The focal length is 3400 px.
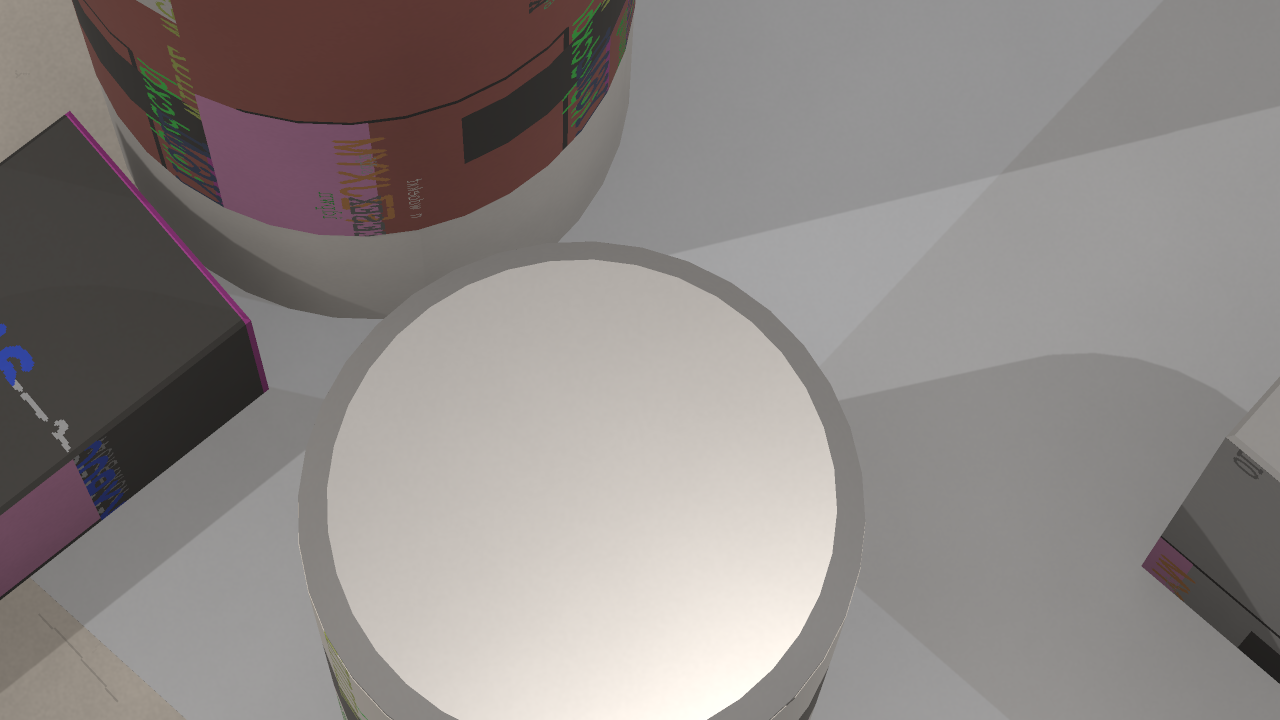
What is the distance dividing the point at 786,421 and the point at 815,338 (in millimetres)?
121

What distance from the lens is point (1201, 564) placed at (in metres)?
0.53

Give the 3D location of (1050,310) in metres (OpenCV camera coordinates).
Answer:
(0.068, -0.008, 0.565)

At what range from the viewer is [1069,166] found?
1.880 feet

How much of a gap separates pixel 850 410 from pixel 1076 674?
57 mm

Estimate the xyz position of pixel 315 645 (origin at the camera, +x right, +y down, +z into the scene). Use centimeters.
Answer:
(-5.2, 4.6, 54.4)

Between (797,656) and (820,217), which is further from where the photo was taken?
(820,217)

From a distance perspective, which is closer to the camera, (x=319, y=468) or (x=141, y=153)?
(x=319, y=468)

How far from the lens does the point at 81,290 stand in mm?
523

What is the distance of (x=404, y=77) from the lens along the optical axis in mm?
467

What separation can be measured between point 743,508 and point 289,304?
14.3cm

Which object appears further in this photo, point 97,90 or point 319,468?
point 97,90

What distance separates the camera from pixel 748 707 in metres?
0.43

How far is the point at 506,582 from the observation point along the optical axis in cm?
43.5

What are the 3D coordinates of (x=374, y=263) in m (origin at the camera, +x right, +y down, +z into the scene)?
(-0.042, -0.015, 0.536)

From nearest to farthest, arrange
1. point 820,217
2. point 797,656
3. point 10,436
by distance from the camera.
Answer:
point 797,656
point 10,436
point 820,217

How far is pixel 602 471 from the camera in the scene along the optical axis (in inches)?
17.32

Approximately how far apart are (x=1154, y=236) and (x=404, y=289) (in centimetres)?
12.6

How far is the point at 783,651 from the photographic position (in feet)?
1.42

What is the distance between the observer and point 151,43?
47.2 cm

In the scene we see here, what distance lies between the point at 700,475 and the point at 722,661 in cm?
2.5

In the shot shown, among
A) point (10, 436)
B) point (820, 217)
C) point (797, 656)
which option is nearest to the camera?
point (797, 656)

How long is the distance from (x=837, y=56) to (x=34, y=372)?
0.15m
